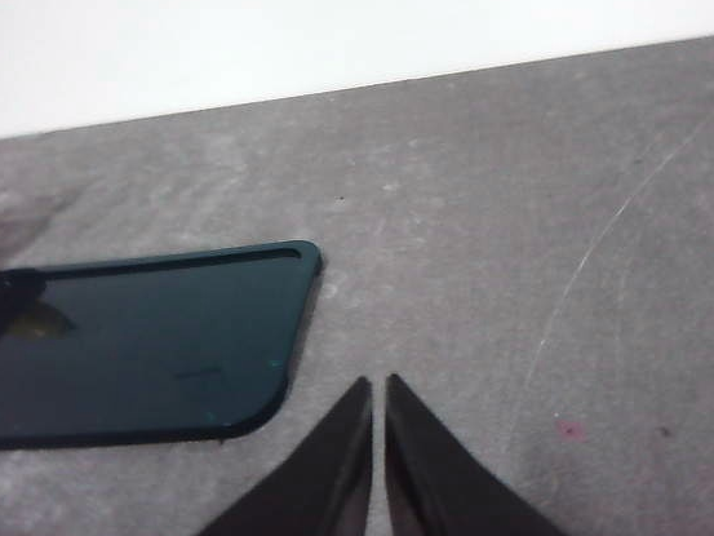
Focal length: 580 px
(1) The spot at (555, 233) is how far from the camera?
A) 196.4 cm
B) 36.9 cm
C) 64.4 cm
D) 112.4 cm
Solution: B)
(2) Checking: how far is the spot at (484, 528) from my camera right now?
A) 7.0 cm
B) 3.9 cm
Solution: A)
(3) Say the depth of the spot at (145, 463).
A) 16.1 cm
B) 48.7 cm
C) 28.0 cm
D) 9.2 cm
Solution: C)
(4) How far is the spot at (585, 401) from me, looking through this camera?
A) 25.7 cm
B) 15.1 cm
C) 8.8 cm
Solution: A)
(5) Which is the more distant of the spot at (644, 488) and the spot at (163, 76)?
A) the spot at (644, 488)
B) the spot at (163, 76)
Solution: B)
